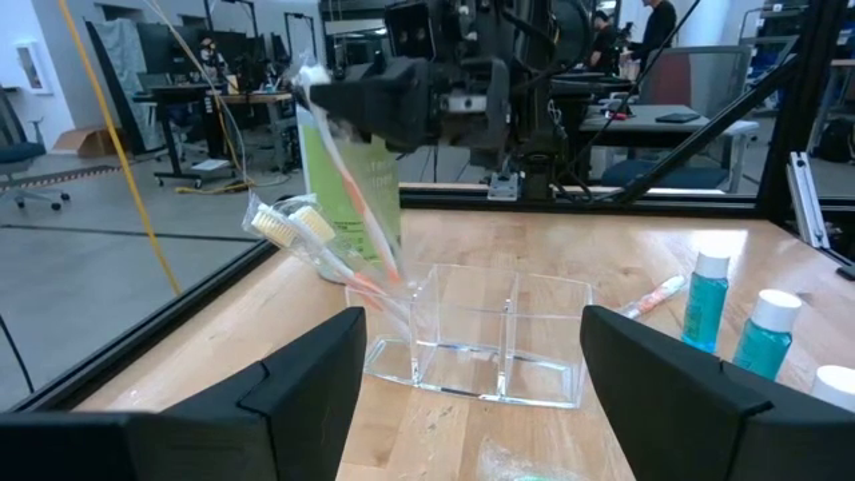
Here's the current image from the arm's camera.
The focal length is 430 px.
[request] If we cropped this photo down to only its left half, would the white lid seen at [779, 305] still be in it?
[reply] no
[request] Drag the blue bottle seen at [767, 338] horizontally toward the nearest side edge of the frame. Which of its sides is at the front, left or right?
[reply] right
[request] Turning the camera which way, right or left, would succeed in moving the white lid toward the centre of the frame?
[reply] right
